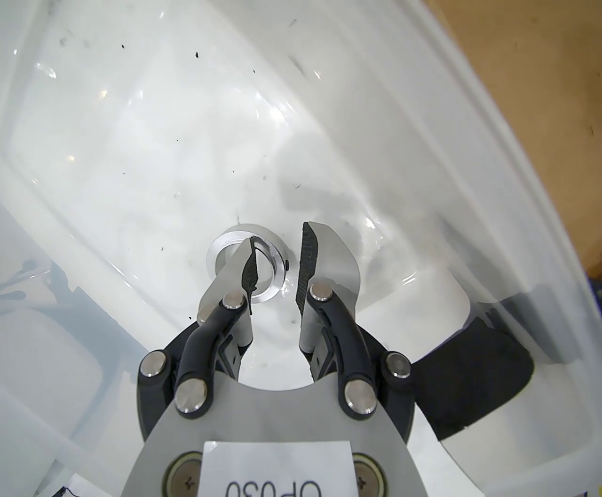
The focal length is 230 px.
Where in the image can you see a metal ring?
[274, 278]

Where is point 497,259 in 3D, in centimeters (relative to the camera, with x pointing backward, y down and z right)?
(-11.4, 0.8, 11.0)

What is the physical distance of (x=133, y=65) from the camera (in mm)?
111

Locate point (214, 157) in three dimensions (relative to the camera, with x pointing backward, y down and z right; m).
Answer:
(-0.123, -0.046, -0.041)

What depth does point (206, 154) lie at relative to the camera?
123 millimetres

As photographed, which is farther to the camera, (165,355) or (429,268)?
(429,268)

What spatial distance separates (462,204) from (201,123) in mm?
137

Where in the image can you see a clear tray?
[140,117]

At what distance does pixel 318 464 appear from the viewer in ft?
0.154

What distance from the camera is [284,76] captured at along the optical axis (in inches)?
3.99

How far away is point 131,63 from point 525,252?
0.225m

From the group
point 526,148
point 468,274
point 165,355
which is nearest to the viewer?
point 165,355

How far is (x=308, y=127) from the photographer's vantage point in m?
0.108

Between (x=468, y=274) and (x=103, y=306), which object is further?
(x=103, y=306)

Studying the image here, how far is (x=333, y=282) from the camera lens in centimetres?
9.6

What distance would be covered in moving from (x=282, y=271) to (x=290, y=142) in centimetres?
7.2

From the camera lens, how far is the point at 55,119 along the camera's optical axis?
131 millimetres

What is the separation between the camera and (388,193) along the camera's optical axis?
0.113 m

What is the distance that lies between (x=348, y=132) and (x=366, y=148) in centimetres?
1.1
